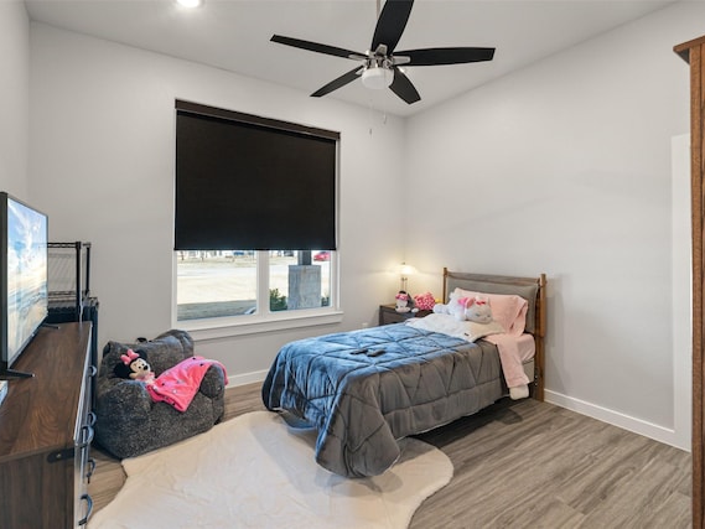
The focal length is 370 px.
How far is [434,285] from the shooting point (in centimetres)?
442

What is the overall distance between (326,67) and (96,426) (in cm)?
344

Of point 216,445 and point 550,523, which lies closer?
point 550,523

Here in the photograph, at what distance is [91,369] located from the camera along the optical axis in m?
1.90

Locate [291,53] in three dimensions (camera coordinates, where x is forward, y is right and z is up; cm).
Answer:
(319, -54, 185)

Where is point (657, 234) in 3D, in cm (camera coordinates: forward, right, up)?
(275, 219, 21)

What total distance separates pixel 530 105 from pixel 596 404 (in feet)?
8.76

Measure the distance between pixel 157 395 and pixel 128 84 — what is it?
253 centimetres

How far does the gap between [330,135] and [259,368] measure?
265 cm

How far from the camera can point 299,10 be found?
2618mm

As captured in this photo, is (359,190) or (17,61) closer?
(17,61)

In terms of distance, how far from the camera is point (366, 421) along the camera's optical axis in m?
2.07

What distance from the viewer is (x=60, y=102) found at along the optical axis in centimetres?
273

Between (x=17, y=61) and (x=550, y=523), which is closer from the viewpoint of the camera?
(x=550, y=523)

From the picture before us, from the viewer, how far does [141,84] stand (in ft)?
10.0

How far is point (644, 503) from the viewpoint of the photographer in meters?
2.05

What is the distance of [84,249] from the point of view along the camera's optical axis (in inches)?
110

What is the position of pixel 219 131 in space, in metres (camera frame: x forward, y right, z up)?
(3.44, -1.27, 1.27)

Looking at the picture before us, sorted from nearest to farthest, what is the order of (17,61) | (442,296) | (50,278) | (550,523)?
(550,523), (17,61), (50,278), (442,296)

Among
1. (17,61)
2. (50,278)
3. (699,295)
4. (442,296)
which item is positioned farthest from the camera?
(442,296)

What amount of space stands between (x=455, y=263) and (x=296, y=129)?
7.48 ft

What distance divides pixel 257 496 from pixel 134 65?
3.40 m

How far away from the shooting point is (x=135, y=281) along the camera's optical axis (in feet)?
9.99
